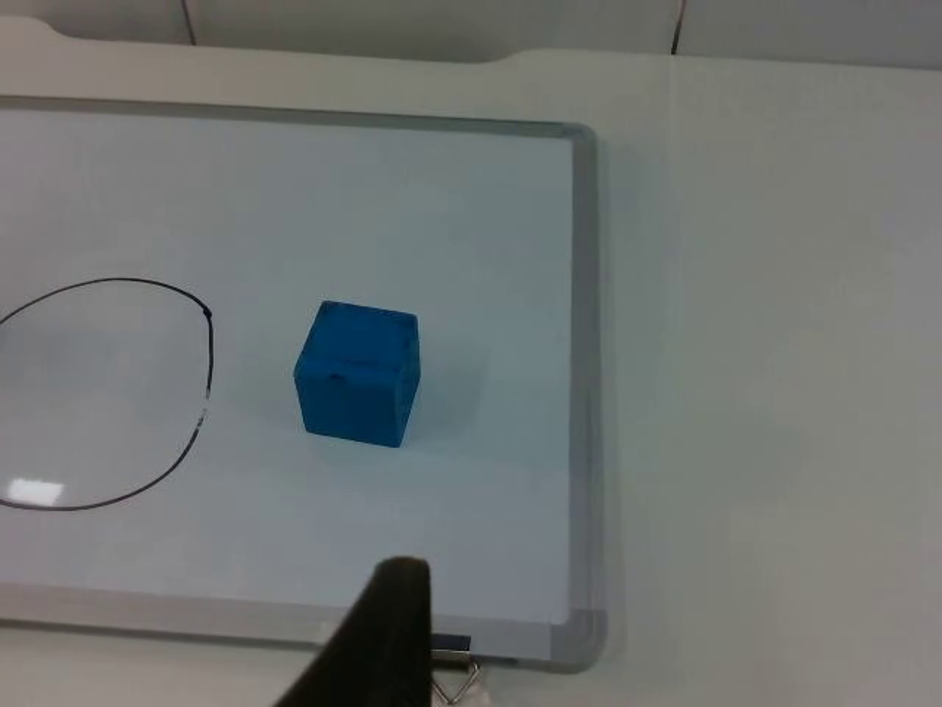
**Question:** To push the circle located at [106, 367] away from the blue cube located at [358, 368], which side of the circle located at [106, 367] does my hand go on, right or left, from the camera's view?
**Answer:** Right

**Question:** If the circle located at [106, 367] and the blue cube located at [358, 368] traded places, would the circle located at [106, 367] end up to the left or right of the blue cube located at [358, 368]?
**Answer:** Right

